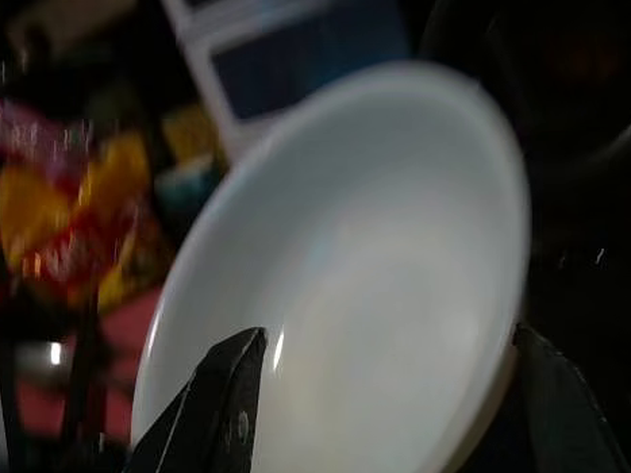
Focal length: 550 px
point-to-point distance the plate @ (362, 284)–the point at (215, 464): 0.127 m.
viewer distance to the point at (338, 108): 0.212 m.
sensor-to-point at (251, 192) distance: 0.222 m.
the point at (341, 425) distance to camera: 0.177 m.
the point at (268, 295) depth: 0.223 m.
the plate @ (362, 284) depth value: 0.196 m.
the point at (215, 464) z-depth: 0.073 m.
